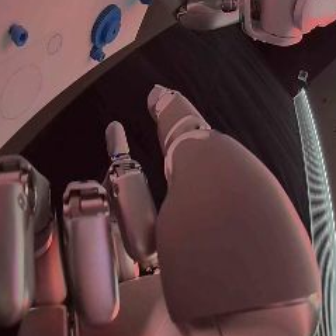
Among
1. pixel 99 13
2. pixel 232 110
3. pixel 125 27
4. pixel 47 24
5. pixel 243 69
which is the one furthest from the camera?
pixel 243 69

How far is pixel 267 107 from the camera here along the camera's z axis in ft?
5.508

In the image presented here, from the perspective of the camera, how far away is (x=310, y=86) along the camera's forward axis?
2347 mm

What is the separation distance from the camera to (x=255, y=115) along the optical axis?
4.656 ft

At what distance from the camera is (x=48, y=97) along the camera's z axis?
0.780 ft

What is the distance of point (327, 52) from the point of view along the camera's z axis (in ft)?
6.904

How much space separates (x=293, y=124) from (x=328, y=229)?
1252 millimetres

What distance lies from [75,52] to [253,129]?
1325mm

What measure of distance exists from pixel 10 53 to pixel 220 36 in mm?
2044

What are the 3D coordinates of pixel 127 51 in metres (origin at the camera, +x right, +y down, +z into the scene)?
(-0.102, -0.233, 0.432)

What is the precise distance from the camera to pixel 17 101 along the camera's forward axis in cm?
17.8

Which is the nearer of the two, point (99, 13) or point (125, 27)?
point (99, 13)

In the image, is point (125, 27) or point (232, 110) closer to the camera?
point (125, 27)

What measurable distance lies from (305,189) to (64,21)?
1.976 metres

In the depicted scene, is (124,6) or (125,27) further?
(125,27)

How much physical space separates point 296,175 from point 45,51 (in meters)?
1.853

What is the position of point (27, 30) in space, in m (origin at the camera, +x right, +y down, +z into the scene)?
(-0.133, -0.103, 0.131)

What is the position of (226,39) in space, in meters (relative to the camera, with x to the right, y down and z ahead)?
(0.641, -1.114, 1.821)

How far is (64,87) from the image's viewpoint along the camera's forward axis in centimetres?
26.3

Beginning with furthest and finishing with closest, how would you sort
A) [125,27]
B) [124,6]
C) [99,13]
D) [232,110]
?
[232,110] > [125,27] > [124,6] > [99,13]

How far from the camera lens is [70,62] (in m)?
0.241

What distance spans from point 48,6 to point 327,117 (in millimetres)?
2546

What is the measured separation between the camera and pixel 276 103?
6.213ft
